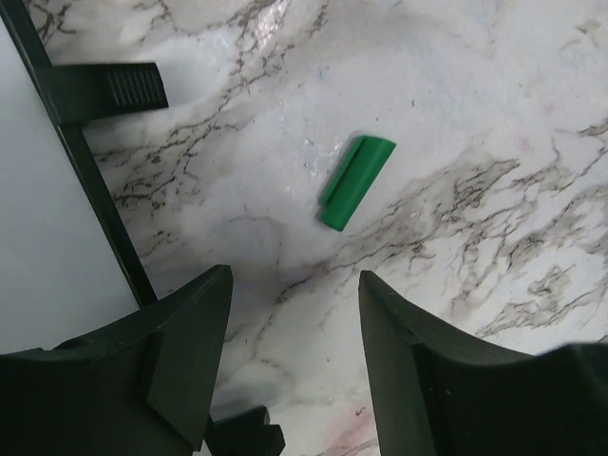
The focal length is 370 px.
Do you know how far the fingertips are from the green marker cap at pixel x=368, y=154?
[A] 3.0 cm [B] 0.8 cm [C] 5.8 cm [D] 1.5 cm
C
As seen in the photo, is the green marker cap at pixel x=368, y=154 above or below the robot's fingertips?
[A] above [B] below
A
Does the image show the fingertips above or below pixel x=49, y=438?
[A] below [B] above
B
